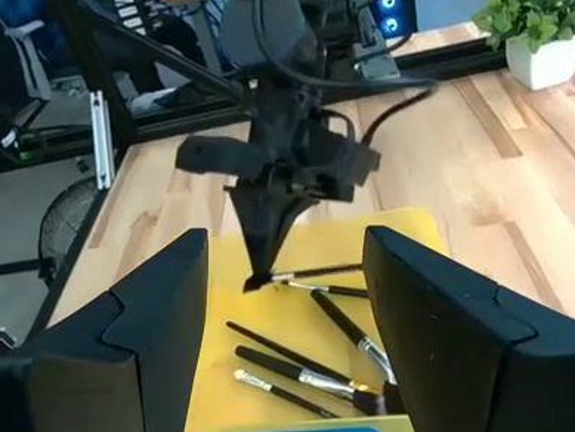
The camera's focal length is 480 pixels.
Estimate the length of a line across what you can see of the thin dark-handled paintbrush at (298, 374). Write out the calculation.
Actual size: about 13.4 cm
Edge pixels: (235, 349), (384, 409)
Apparent size = sqrt((384 - 235)^2 + (409 - 349)^2) = 161 px
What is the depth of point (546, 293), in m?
0.396
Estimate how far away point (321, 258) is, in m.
0.460
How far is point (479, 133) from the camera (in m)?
0.585
